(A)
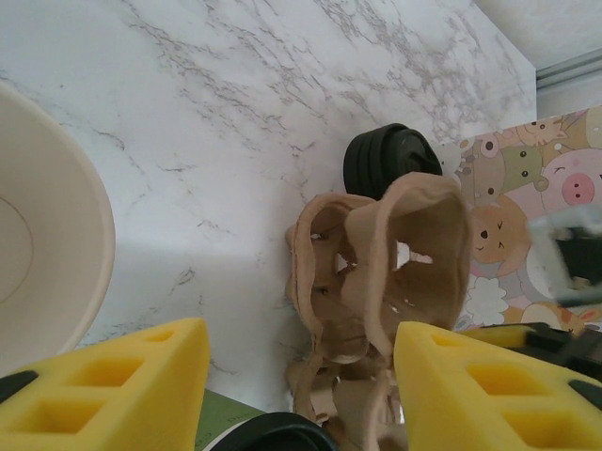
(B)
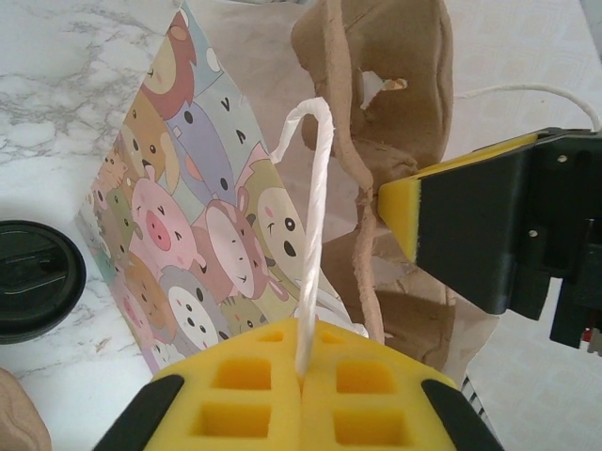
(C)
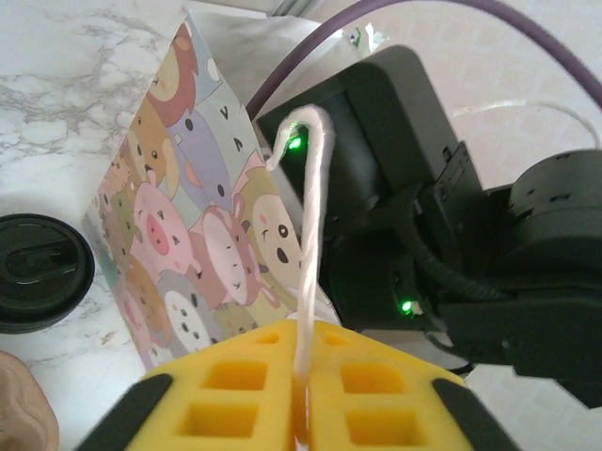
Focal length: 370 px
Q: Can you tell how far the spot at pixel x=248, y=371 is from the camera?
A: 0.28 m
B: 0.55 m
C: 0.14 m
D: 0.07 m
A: D
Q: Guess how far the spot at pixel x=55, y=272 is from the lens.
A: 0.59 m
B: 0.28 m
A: B
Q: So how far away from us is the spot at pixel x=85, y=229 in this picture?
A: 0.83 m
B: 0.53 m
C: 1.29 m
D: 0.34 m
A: D
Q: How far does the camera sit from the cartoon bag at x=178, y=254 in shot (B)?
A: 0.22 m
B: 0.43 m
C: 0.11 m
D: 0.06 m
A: A
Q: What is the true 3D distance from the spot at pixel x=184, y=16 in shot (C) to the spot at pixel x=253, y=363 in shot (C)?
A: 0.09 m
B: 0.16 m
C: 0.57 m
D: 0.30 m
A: C
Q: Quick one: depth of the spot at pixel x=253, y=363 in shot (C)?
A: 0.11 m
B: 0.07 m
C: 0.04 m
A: B
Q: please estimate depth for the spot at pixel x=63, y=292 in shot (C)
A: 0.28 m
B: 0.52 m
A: A
